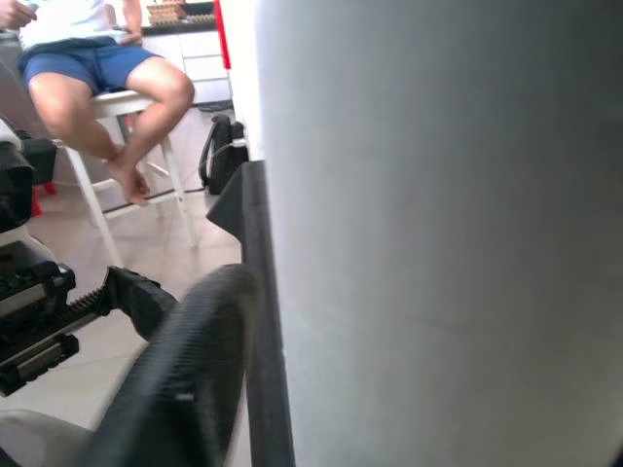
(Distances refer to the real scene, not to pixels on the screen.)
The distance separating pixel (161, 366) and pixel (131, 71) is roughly 1340 mm.
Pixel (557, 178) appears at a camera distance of 81 mm.
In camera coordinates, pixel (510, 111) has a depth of 79 mm.
